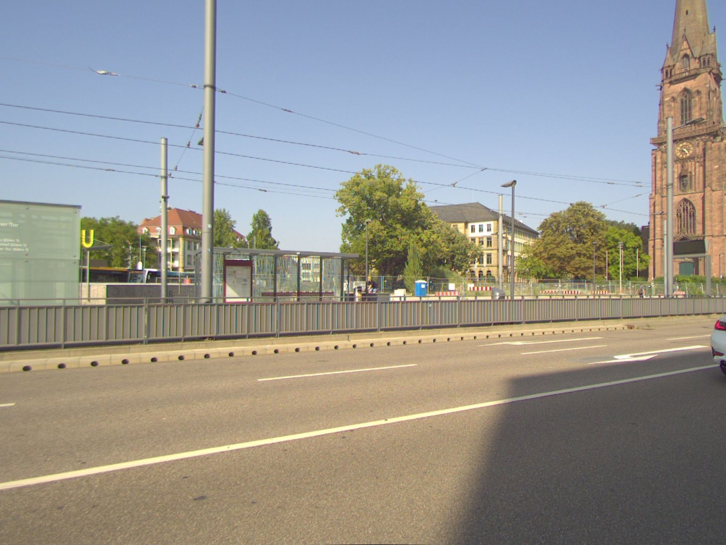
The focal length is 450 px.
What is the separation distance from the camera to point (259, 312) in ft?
35.3

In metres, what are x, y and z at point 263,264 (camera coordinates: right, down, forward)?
(-4.78, -0.40, 21.78)

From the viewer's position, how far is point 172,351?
30.6 ft

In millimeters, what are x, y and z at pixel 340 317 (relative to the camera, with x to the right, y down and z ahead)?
(-585, 1125, 11748)

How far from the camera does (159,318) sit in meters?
9.75

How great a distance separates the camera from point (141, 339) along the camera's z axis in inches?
378

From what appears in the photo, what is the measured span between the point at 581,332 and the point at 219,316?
11.1 metres

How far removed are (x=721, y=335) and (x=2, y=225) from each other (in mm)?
21666

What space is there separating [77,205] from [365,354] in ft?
50.0

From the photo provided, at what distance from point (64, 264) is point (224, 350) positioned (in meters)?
12.9

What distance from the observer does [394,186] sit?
75.1 meters

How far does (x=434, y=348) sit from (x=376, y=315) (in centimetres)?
238

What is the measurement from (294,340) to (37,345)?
508 centimetres

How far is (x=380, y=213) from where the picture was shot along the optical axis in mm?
77343

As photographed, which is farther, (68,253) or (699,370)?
(68,253)

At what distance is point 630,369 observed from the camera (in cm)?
745

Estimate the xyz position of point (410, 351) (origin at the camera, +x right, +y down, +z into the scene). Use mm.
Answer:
(1078, 1707, 10038)

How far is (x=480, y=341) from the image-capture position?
469 inches

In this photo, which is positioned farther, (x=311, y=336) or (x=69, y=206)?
(x=69, y=206)

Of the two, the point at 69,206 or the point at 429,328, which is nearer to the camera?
the point at 429,328

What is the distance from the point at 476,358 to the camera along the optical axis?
890 cm

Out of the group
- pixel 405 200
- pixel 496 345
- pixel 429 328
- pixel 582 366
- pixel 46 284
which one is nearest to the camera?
pixel 582 366

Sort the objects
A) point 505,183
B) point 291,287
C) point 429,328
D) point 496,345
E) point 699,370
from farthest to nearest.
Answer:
1. point 291,287
2. point 505,183
3. point 429,328
4. point 496,345
5. point 699,370
